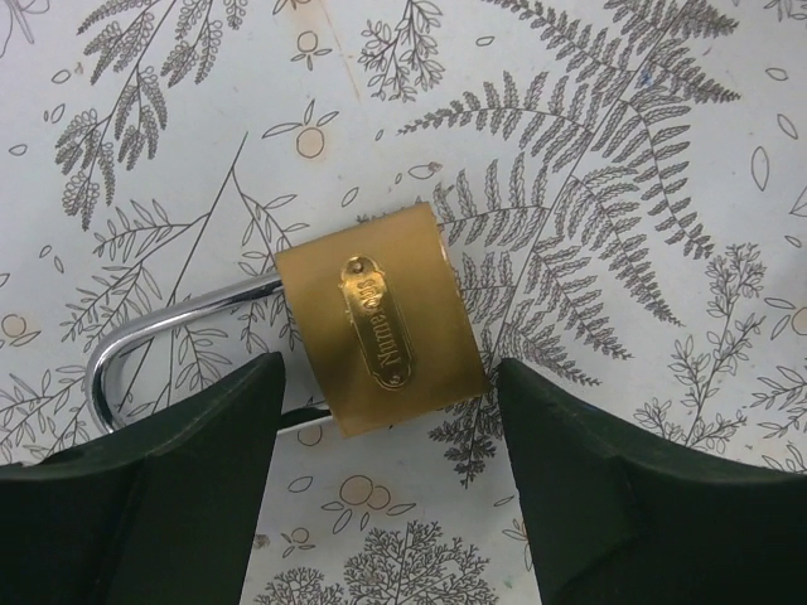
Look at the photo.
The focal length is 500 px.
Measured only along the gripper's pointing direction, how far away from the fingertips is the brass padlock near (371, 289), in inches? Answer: about 0.3 inches
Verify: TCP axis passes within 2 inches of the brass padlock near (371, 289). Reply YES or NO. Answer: YES
